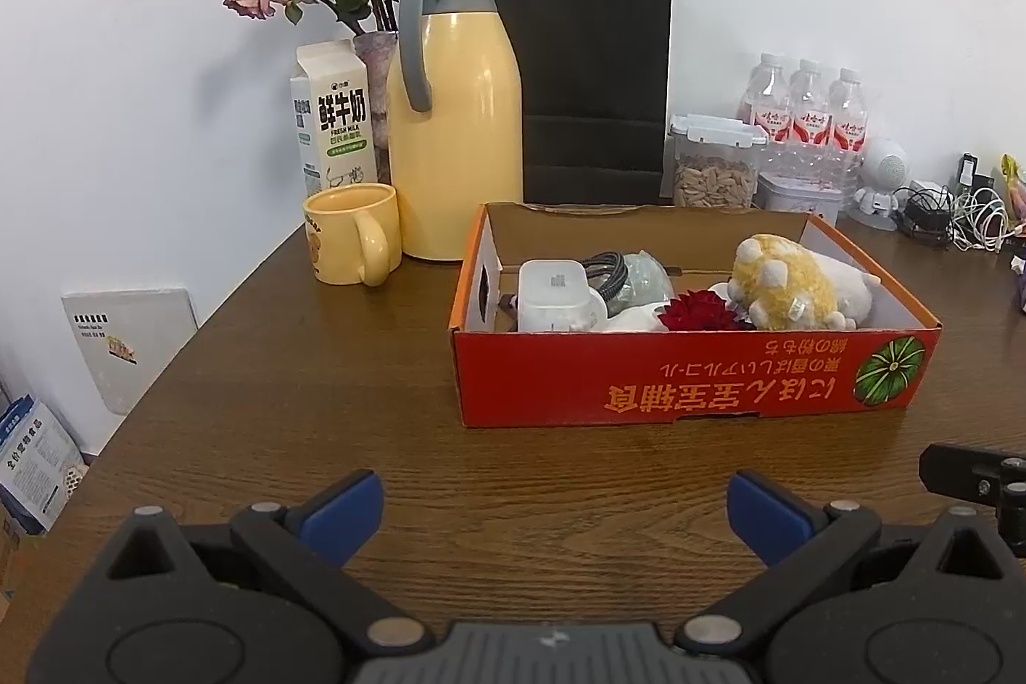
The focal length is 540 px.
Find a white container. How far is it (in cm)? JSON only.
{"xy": [557, 291], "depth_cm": 31.3}
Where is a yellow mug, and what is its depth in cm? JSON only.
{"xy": [354, 233], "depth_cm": 46.8}
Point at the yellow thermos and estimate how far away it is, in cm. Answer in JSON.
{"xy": [455, 116], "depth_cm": 46.7}
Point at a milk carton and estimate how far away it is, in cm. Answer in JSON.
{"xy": [335, 116], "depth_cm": 53.4}
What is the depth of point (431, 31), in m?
0.432
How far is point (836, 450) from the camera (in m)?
0.314
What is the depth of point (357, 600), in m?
0.065
